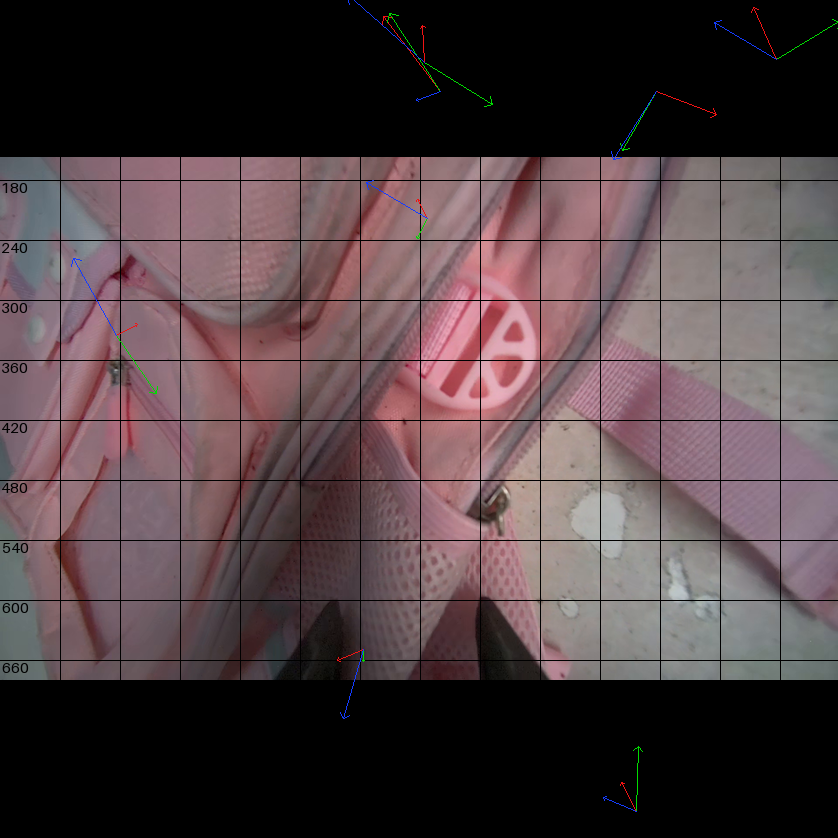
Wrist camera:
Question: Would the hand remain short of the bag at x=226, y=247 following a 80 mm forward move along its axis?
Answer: No

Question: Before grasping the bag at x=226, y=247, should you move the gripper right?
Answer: No

